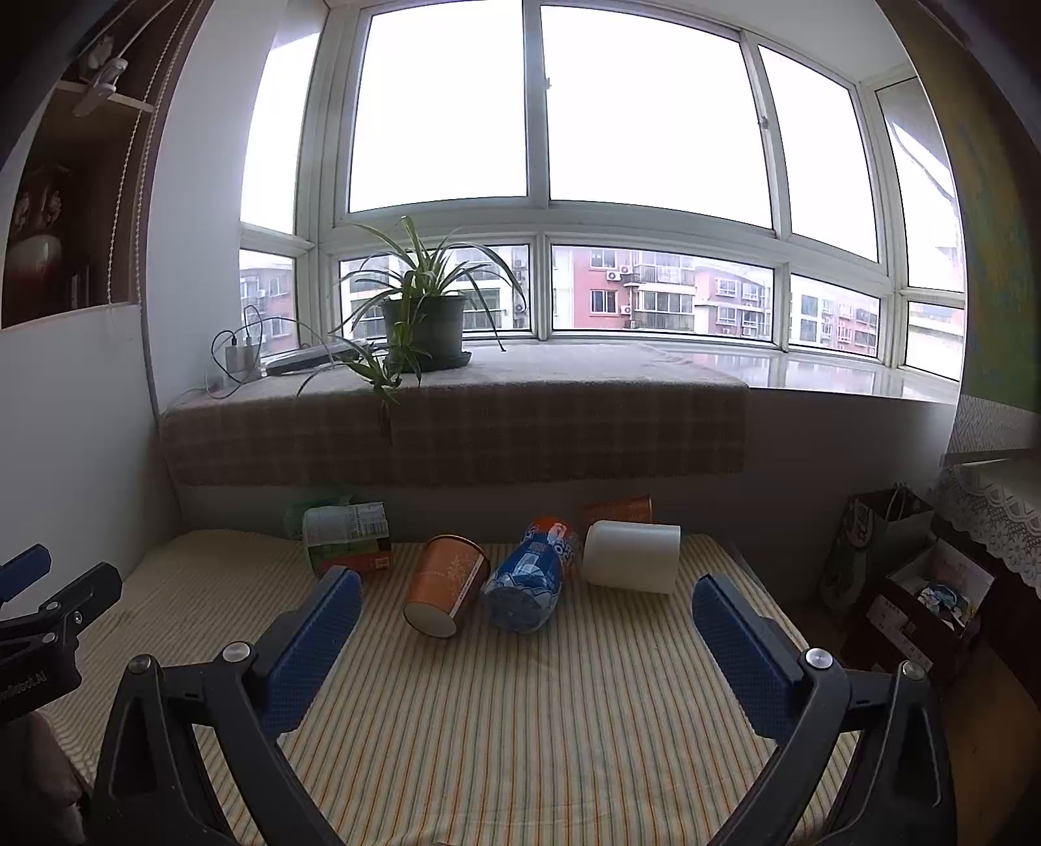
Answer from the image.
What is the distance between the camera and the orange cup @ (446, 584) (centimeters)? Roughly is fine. 35 cm
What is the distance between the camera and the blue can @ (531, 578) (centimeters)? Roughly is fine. 34 cm
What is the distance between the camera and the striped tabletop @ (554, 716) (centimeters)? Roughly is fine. 26 cm
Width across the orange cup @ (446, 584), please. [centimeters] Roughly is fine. 6 cm
